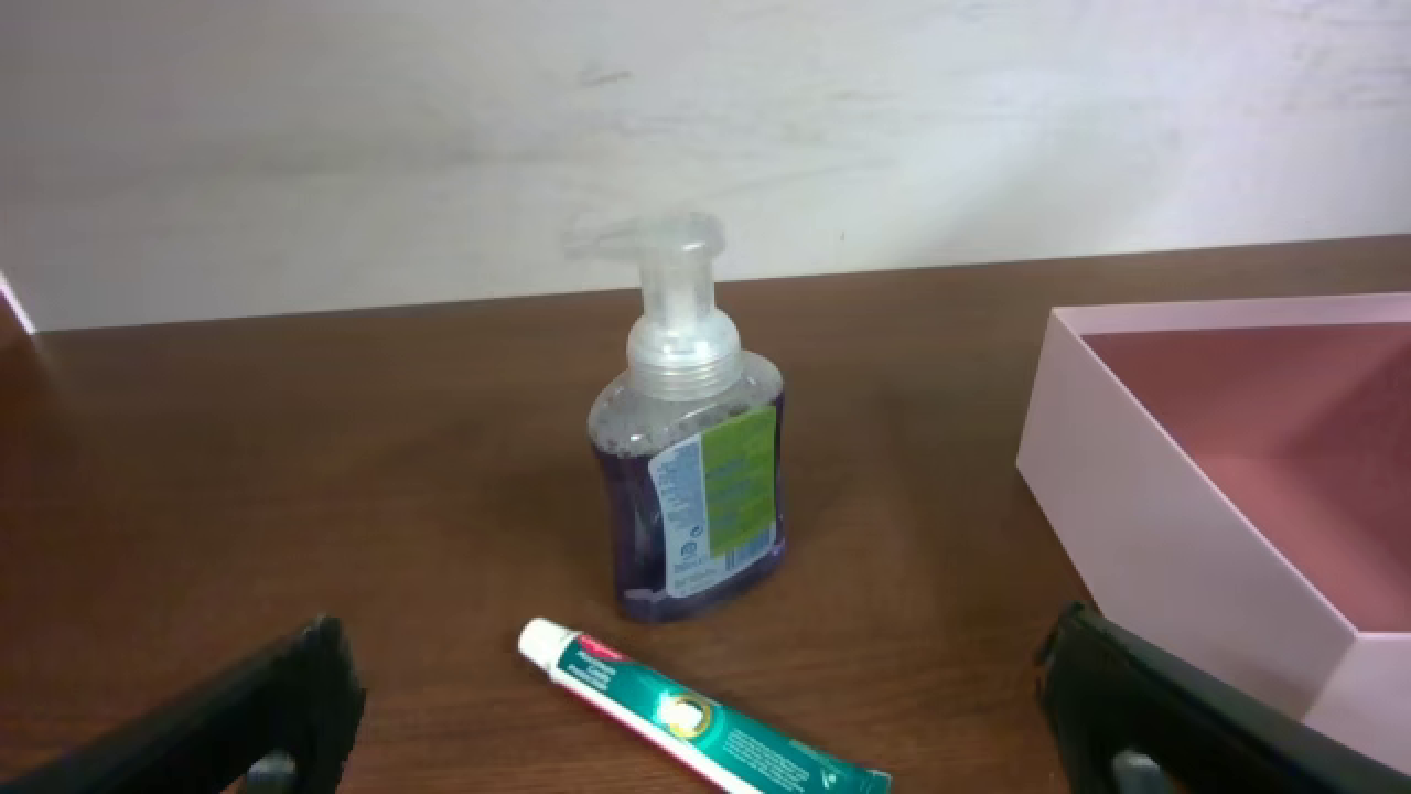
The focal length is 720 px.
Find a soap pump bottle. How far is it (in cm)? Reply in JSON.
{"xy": [688, 411], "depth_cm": 25.6}
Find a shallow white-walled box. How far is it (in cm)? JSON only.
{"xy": [1218, 444], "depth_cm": 37.2}
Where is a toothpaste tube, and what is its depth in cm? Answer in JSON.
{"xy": [728, 746], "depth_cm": 24.1}
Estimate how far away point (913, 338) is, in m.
0.513
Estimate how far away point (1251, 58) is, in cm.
54.5
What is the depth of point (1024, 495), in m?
0.364
